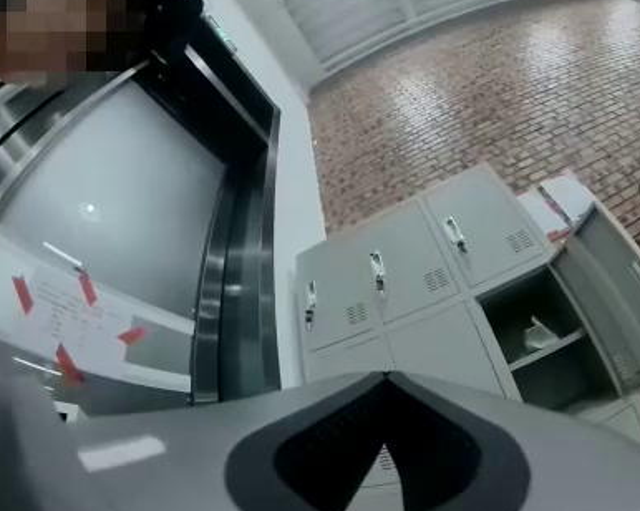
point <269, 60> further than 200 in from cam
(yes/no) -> No.
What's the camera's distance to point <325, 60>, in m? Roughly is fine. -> It's 3.40 m away.
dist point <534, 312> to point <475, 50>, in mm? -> roughly 2625 mm
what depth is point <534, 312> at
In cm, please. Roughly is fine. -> It's roughly 62 cm from the lens.
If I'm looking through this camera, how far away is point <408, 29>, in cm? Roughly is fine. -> I'd say 268 cm.
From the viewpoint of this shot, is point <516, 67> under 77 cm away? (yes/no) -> No.
